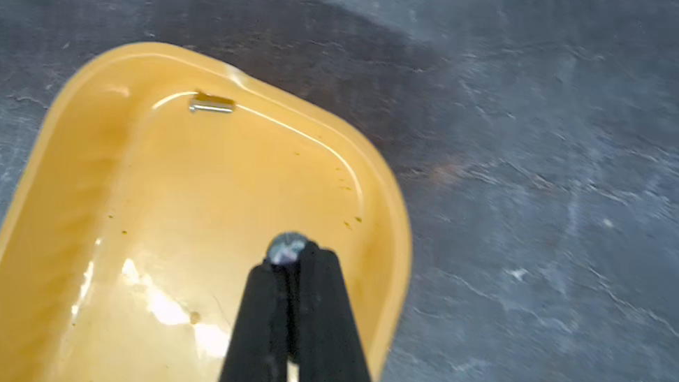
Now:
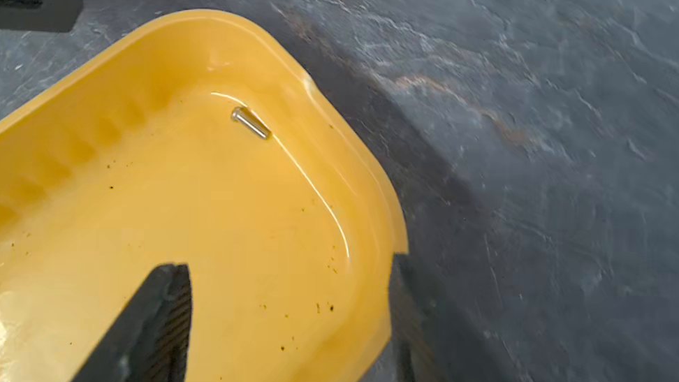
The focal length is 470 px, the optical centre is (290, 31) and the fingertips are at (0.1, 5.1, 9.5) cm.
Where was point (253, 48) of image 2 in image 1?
[168, 64]
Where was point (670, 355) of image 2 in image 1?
[649, 92]
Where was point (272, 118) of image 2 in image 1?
[226, 92]
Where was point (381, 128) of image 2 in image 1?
[331, 35]
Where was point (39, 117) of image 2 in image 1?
[25, 225]
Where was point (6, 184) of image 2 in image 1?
[35, 292]
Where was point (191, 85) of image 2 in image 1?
[139, 104]
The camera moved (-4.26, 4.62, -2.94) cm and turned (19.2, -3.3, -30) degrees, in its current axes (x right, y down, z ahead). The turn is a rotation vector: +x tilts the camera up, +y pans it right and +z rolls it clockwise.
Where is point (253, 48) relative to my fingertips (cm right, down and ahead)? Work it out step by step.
Same point in image 1: (168, 64)
Lens distortion: small
Without the rotation = (168, 64) rotated by (-19.2, 3.3, 30) degrees = (148, 159)
Shift in y = 159 - 48 = 111 px
Pixels from centre = 159 - 31 = 128 px
Depth = (focal length × move down - pixels from centre × move ahead) / shift = (470 × 4.62 - 128 × (-2.94)) / 111 = (2171.4 - (-376.32)) / 111 = 2547.72 / 111 = 23.0 cm
Right of the camera = (x - centre x) × depth / focal length = (253 - 290) × 23.0 / 470 = -1.8 cm
Down from the camera = (y - centre y) × depth / focal length = (48 - 31) × 23.0 / 470 = 0.8 cm
From the fingertips = (right, down, depth) - fingertips = (-1.8, 0.8, 23.0) - (0.1, 5.1, 9.5) = (-1.9, -4.3, 13.5) cm
Between the fingers? no
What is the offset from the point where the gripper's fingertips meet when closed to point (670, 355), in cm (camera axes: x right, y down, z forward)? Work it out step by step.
Same point in image 1: (649, 92)
Lens distortion: small, but non-square pixels can throw off triangulation
Depth by eye ≈ 21.5 cm
Right of the camera ≈ 17.5 cm
Down from the camera ≈ 13.9 cm
From the fingertips = (right, down, depth) - fingertips = (17.5, 13.9, 21.5) - (0.1, 5.1, 9.5) = (17.4, 8.8, 12.0) cm
Between the fingers? no
